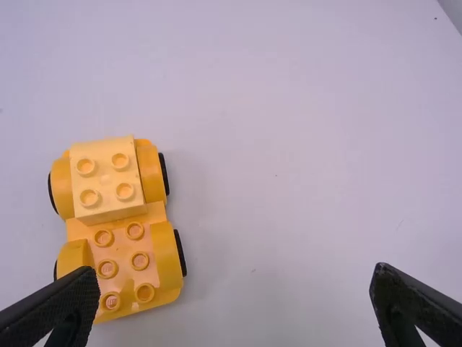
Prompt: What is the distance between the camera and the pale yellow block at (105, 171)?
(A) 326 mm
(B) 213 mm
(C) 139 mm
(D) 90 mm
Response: (C) 139 mm

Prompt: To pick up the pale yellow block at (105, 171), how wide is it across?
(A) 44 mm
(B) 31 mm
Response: (B) 31 mm

